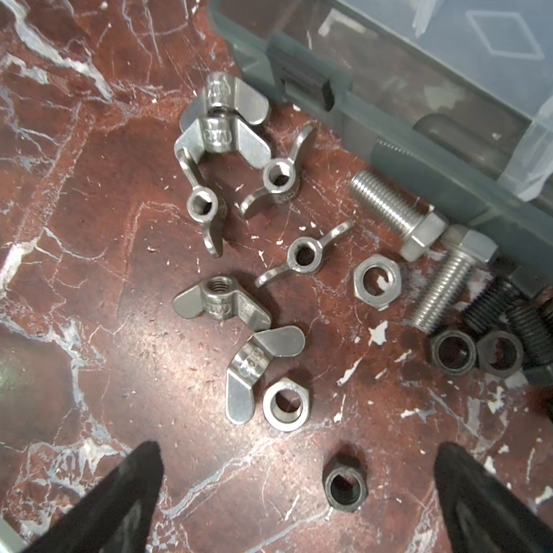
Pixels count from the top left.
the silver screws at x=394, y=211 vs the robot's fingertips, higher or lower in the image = higher
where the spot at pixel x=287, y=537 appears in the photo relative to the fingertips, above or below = below
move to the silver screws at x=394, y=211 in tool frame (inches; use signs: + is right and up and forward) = (2.0, 1.8, 3.5)
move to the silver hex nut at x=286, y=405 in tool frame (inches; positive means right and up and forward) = (-0.1, -1.9, 2.5)
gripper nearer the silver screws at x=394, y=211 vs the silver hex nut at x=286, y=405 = silver hex nut
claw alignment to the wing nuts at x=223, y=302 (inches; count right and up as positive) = (-1.4, 0.3)
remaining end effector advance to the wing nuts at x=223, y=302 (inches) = 2.9
